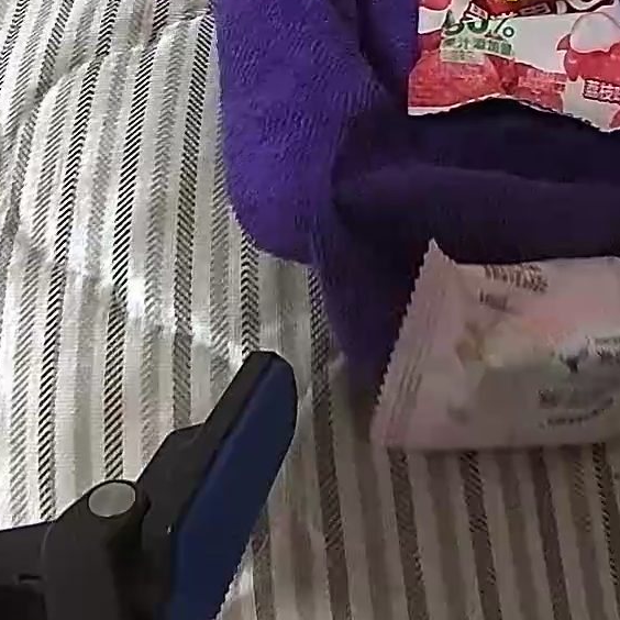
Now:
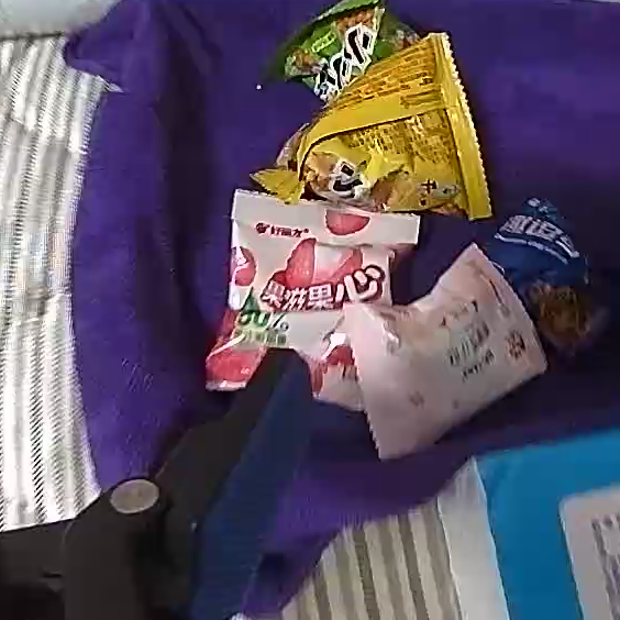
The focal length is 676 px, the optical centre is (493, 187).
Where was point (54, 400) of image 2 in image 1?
[159, 138]
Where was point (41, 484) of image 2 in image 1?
[125, 248]
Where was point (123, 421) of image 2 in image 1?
[297, 102]
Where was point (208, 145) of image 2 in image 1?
out of view
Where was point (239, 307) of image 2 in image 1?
[436, 27]
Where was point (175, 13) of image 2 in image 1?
out of view
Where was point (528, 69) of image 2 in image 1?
out of view
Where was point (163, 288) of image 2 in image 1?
out of view
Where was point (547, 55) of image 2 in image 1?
out of view
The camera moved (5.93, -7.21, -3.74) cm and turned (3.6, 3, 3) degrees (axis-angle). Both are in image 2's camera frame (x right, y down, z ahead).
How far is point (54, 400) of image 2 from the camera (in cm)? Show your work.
In image 1: (159, 138)
Lens distortion: too large to triangulate
Depth by eye ≈ 19.1 cm
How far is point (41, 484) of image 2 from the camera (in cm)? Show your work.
In image 1: (125, 248)
Lens distortion: too large to triangulate
Depth by eye ≈ 17.4 cm
